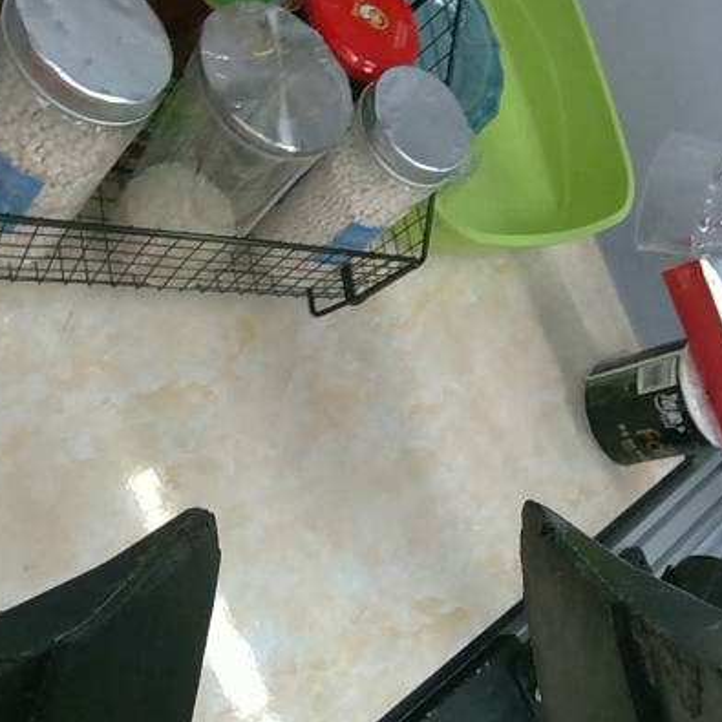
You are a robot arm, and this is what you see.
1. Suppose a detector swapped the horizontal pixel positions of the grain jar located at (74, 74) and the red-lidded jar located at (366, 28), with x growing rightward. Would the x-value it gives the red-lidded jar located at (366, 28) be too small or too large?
too small
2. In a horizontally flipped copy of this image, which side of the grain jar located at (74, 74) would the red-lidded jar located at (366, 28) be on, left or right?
left
